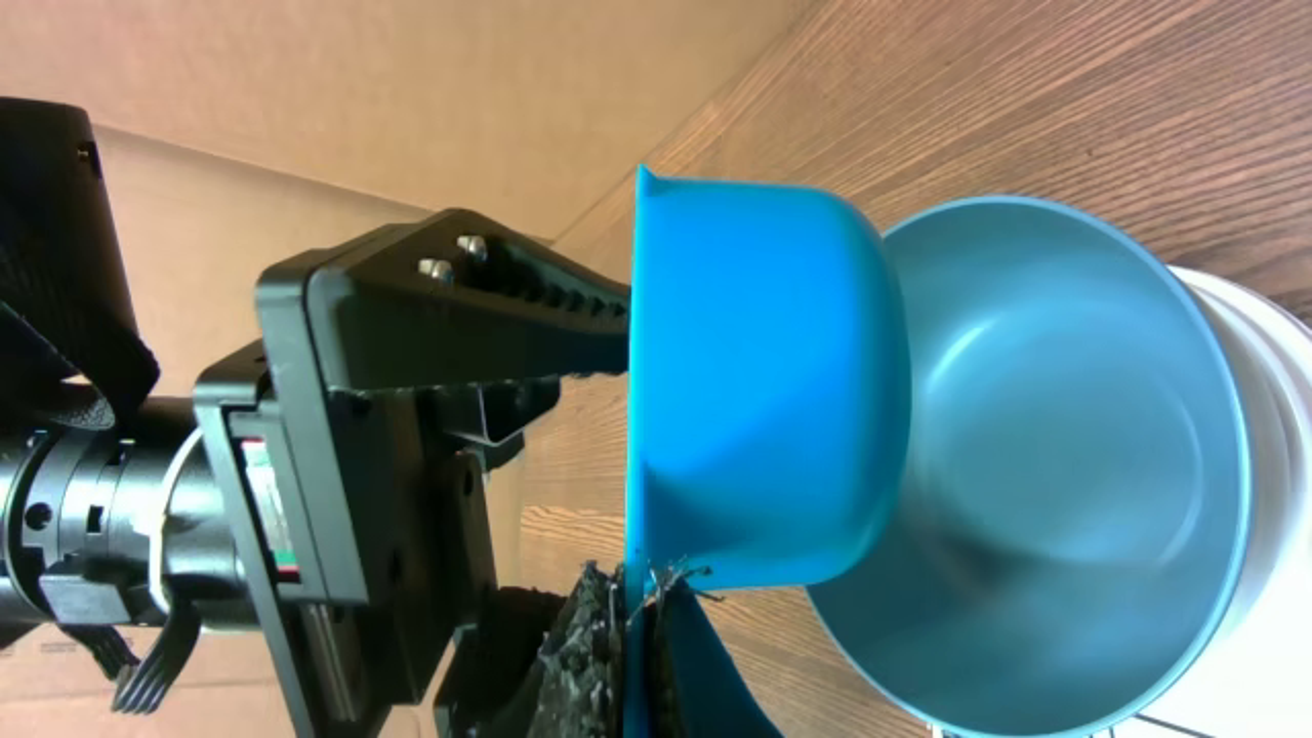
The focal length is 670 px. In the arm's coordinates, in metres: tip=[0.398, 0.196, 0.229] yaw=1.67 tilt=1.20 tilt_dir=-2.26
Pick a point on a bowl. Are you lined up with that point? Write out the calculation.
Bowl: pixel (1028, 607)
Going straight down, the gripper lands at: (1253, 592)
Error right in the image ≈ -0.074 m
Error up in the image ≈ -0.008 m
Image right, in the arm's axes = (cos(yaw), sin(yaw)) = (cos(1.67), sin(1.67)) = (-0.099, 0.995)
Image up, in the arm's axes = (-sin(yaw), cos(yaw)) = (-0.995, -0.099)
Move = error right × image right + error up × image up = -0.074 × (-0.099, 0.995) + (-0.008) × (-0.995, -0.099) = (0.015, -0.073) m
Goal = tip + move = (0.398, 0.196) + (0.015, -0.073) = (0.413, 0.123) m
Length of the move = √(0.015² + (-0.073)²) = 0.075 m
Lined up (within 0.02 m)? 0.075 ≥ 0.02, so no
